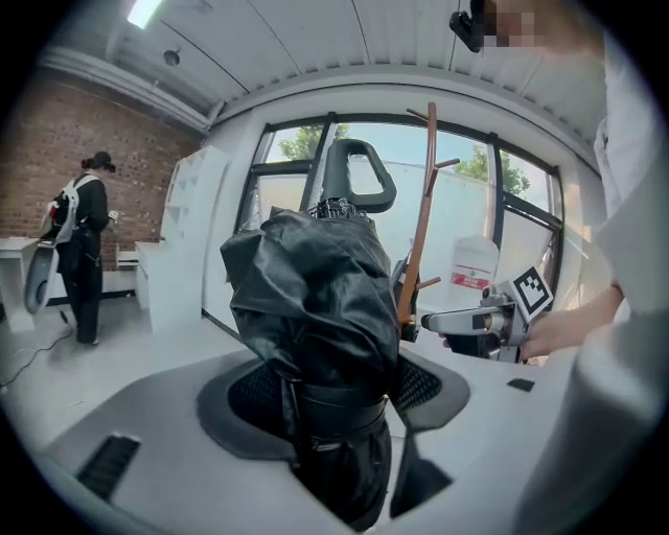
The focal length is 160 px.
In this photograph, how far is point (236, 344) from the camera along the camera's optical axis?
132.5cm

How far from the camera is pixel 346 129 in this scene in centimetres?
140.3

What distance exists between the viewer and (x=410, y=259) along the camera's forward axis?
0.430 m

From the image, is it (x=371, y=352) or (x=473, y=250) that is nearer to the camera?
(x=371, y=352)

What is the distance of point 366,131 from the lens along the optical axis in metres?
1.349

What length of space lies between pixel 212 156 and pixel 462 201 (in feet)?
7.849

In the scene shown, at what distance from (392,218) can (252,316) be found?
4.573 feet

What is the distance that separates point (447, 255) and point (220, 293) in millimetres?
2302

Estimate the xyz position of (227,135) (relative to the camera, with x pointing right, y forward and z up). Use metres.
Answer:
(-1.421, 1.463, 1.721)

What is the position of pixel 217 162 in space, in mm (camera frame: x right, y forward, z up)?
(-1213, 1225, 1072)

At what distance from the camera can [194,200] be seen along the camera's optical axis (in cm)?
115.0

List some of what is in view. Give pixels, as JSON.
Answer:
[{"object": "umbrella", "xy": [315, 315]}]

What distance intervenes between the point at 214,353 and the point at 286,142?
245.7cm

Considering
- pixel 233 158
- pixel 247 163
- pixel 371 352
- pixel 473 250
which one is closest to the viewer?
pixel 371 352

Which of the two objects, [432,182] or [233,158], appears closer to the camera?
[432,182]

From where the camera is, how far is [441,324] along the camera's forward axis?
18.7 centimetres

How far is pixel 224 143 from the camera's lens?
1.466 m

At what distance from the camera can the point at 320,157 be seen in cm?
136.5
